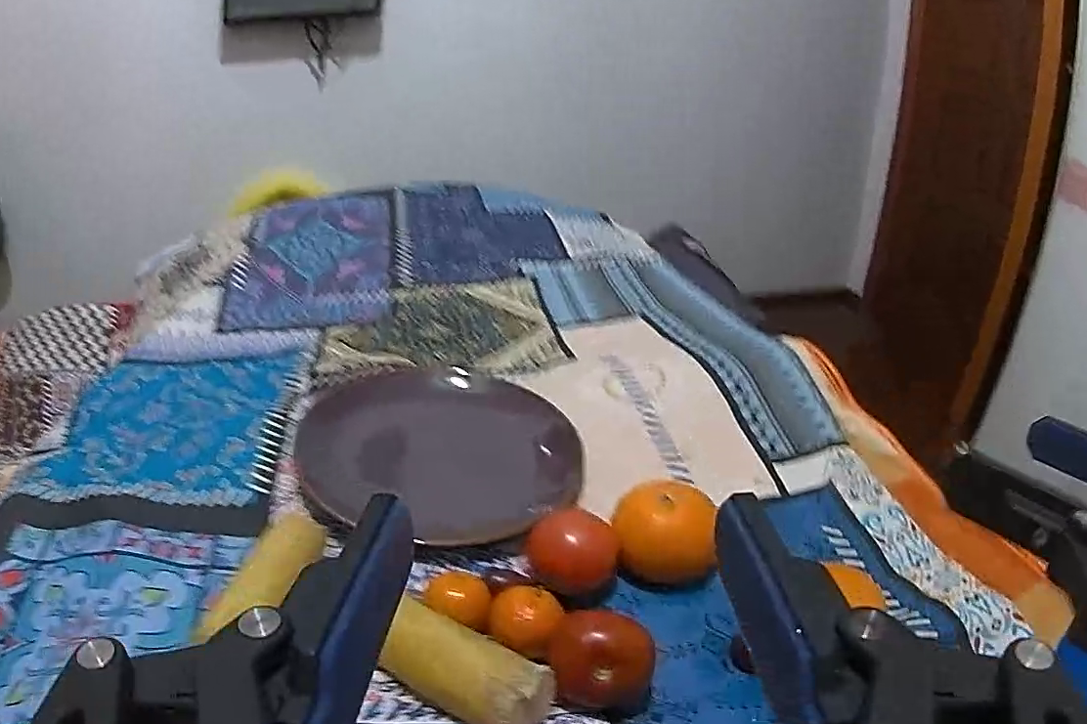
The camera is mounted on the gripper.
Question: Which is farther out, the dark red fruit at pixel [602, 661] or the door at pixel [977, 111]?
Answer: The door is the more distant one.

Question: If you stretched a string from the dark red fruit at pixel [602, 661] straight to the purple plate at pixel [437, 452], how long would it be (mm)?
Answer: It's about 211 millimeters.

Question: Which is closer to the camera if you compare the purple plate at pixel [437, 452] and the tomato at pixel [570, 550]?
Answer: Pretty sure it's the tomato.

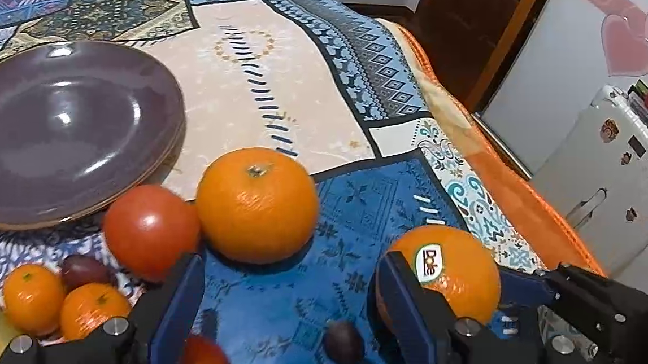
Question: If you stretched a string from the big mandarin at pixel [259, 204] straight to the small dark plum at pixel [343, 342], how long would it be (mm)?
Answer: It's about 79 millimeters.

